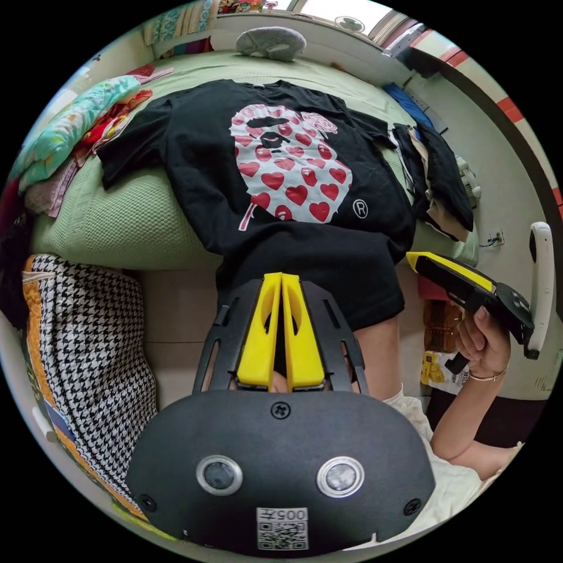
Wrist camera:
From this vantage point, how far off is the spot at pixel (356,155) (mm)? 330 mm
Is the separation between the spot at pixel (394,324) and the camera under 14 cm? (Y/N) N
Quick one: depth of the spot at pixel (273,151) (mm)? 274 mm
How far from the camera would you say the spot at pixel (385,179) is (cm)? 33.1 cm
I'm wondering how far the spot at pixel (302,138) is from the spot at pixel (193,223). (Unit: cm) 30.9 cm
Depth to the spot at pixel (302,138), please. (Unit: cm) 28.6 cm
